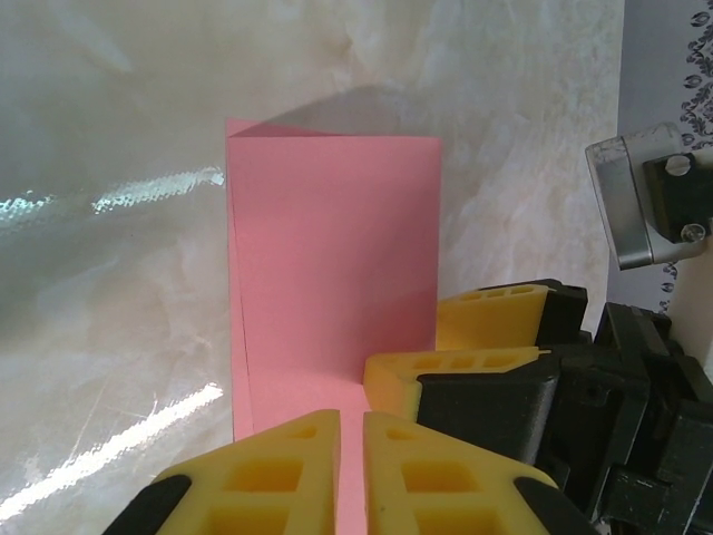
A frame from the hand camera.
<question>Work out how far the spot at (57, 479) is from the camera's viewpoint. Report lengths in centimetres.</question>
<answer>It's 11.5 centimetres away.</answer>
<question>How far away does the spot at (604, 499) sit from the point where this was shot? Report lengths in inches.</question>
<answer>Maybe 4.3 inches.</answer>
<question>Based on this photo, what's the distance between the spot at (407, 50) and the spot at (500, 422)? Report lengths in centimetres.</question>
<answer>I get 15.8 centimetres.</answer>
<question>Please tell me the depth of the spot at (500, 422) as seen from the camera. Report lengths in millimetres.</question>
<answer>Roughly 113 millimetres.</answer>
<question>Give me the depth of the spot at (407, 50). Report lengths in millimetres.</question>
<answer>I'd say 191 millimetres.</answer>
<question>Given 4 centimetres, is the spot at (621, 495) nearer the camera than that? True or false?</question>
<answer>False</answer>
